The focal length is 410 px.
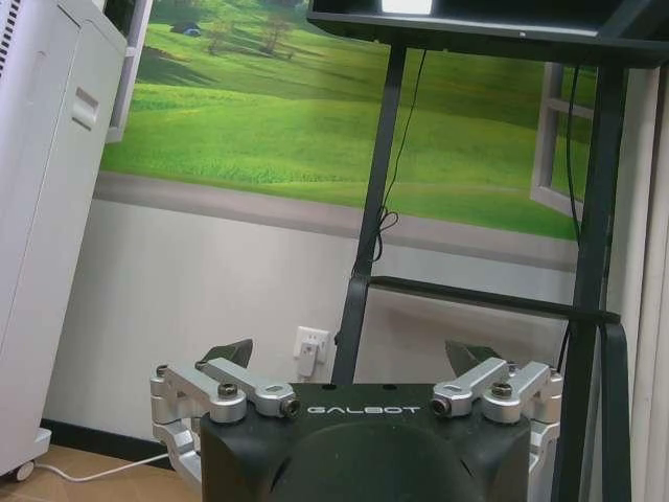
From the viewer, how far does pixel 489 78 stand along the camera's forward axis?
1.134 metres

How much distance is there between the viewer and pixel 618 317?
76.3cm

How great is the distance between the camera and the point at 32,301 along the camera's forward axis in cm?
83.5

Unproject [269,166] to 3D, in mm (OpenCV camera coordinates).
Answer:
(-169, -246, 1153)

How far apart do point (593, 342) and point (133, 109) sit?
1.353 meters

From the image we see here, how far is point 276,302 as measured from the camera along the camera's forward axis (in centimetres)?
111.4

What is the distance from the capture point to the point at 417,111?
1.139 m

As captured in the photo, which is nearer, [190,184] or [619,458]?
[619,458]

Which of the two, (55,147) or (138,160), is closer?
(55,147)

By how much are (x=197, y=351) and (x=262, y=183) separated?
49.7 cm

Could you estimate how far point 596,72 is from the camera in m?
1.106

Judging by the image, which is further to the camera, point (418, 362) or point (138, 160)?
point (138, 160)

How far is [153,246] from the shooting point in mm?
1154

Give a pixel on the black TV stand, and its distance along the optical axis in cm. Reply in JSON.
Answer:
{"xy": [586, 261], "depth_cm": 93.8}

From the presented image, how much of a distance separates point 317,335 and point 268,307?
0.500ft

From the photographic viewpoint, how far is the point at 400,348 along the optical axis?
3.550 feet

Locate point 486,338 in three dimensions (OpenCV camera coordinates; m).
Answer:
(0.409, 0.219, 1.065)

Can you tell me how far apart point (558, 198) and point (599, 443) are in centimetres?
60.4
